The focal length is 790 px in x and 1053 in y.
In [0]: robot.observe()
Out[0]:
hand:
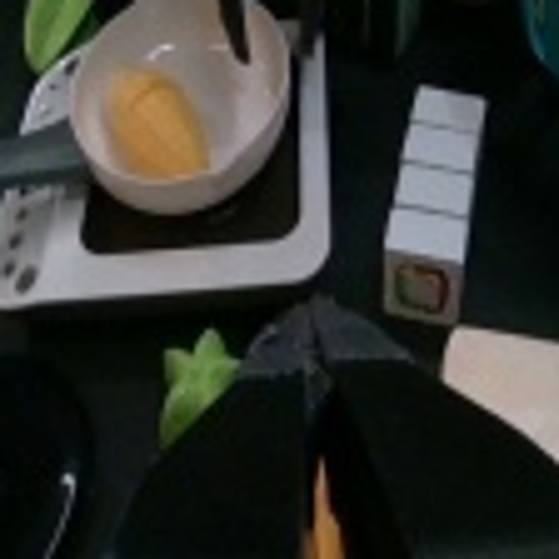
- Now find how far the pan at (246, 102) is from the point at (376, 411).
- About 31.9 centimeters, straight-line.
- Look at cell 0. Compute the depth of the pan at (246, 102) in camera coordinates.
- 40.9 centimeters from the camera.
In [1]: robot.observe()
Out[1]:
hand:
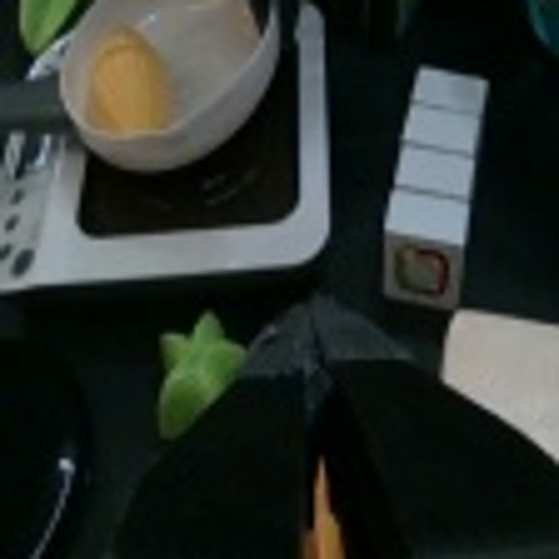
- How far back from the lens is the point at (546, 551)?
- Depth: 7.7 centimeters.
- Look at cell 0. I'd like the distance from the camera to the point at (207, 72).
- That's 41.9 centimeters.
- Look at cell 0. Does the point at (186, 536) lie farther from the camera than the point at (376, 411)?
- No.
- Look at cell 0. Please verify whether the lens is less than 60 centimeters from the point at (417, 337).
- Yes.
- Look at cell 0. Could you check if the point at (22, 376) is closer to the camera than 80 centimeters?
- Yes.
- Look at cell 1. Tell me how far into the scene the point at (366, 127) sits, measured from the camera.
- About 43.8 centimeters.
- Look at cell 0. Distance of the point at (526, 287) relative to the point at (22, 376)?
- roughly 24.4 centimeters
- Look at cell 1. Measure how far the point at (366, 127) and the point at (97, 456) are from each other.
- 19.9 centimeters
